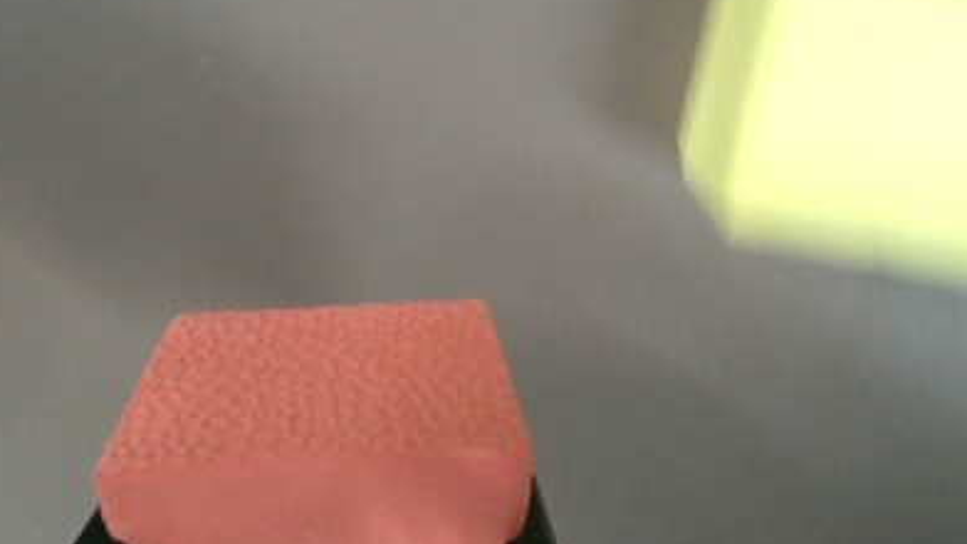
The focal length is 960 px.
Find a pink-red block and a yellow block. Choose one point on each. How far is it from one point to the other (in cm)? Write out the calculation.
Pink-red block: at (315, 478), depth ≈ 13.2 cm
Yellow block: at (886, 80), depth ≈ 20.7 cm
Offset across the image ≈ 13.4 cm
Depth offset = 20.7 − 13.2 = 7.5 cm
Distance = √(offset across the image² + depth offset²) = √(13.4² + 7.5²) = 15.4 cm
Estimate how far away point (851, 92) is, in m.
0.208
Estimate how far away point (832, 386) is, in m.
0.282
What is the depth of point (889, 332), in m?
0.275
